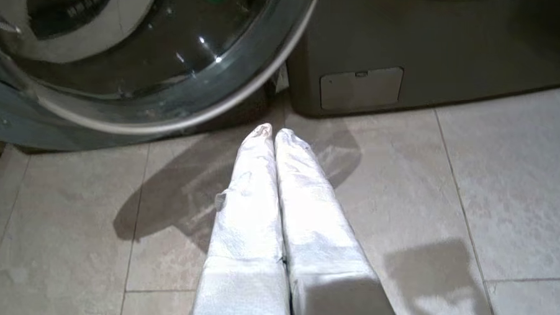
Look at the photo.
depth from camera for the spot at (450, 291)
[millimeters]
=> about 734 mm
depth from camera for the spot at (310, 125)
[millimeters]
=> about 956 mm
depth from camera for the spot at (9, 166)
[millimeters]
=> about 1004 mm
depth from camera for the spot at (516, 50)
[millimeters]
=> about 815 mm
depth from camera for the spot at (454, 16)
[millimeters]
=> about 728 mm
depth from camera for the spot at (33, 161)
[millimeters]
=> about 1004 mm
